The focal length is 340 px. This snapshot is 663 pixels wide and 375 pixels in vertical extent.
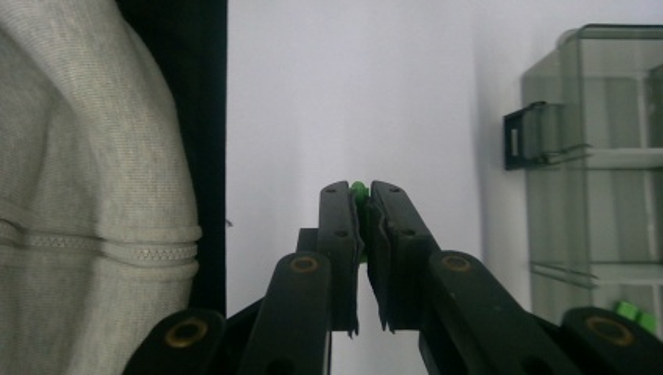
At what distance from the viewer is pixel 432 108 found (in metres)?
0.170

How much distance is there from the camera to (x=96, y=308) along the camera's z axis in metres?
0.183

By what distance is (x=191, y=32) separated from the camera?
10.14 inches

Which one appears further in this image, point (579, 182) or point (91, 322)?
point (91, 322)

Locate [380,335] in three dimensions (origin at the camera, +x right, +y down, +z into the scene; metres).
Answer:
(0.024, 0.070, 0.161)

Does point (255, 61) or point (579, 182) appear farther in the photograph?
point (255, 61)

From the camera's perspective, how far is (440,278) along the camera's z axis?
2.59 inches

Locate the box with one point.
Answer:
[601, 157]

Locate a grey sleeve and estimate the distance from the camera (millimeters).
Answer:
[86,194], 196 millimeters

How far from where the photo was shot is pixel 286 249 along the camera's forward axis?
164 millimetres

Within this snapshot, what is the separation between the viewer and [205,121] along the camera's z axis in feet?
0.791

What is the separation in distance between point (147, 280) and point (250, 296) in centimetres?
6.1

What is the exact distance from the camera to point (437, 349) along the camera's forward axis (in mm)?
68

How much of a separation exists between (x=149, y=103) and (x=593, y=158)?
214mm

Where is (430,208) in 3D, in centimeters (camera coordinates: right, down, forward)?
(4.9, 1.0, 16.6)

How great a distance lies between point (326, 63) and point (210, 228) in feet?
0.409

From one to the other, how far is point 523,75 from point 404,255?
0.146 metres

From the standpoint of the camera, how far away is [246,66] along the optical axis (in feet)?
0.560

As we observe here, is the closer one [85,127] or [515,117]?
[515,117]
